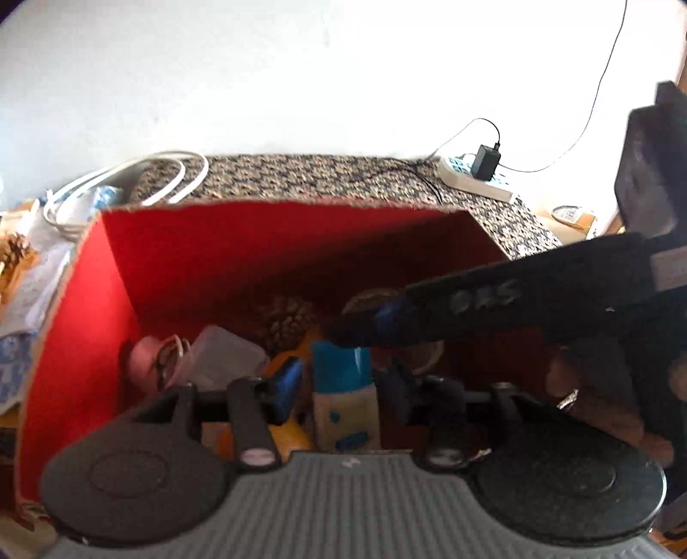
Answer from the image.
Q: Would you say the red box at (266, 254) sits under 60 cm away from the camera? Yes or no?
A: yes
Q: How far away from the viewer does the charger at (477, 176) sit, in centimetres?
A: 56.8 cm
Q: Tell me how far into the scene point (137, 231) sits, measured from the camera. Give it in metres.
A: 0.182 m
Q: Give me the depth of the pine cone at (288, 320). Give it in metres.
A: 0.237 m
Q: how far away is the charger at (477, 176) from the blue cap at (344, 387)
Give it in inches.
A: 20.9 in
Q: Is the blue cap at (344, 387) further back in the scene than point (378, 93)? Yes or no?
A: no
